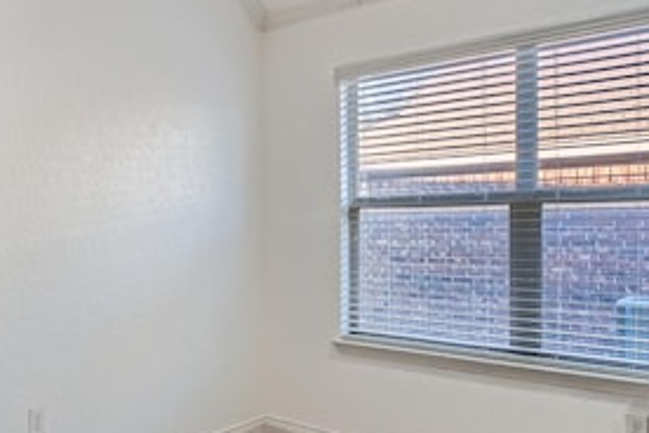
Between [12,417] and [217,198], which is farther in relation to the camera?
[217,198]

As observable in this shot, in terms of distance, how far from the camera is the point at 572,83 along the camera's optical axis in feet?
10.4

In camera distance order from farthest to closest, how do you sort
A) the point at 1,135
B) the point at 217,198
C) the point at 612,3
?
the point at 217,198, the point at 612,3, the point at 1,135

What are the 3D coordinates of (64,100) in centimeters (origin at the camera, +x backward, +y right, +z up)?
(-271, -115, 52)

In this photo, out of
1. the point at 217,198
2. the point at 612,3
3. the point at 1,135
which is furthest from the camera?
the point at 217,198

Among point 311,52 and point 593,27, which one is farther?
point 311,52

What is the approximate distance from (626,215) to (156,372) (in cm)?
225

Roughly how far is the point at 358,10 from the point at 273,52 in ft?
1.93

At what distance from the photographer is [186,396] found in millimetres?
3394

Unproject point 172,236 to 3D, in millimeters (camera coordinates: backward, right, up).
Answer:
(-3315, -809, -106)

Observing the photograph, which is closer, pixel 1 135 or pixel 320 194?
pixel 1 135

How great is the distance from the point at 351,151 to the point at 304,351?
1.18m

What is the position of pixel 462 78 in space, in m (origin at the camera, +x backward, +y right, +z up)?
(-3.42, 0.64, 0.67)

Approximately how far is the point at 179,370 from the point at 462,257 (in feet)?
5.10

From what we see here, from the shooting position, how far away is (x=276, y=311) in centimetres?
392

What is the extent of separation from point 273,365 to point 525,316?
4.78 feet

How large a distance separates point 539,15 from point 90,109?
207cm

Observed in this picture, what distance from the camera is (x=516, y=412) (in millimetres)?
3202

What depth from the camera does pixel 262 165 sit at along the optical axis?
13.1 feet

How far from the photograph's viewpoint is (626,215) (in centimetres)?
305

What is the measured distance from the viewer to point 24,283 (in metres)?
2.53

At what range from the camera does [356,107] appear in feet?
12.2

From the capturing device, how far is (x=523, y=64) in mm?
3280
